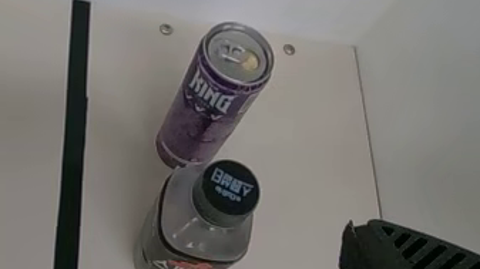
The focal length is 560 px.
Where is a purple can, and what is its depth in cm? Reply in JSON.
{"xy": [231, 67], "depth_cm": 40.0}
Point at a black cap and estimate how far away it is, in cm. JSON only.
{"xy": [227, 190], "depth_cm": 34.6}
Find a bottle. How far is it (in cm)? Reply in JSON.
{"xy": [195, 232], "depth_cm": 36.6}
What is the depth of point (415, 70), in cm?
54.6
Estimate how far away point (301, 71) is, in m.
0.614
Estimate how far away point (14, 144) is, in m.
0.495
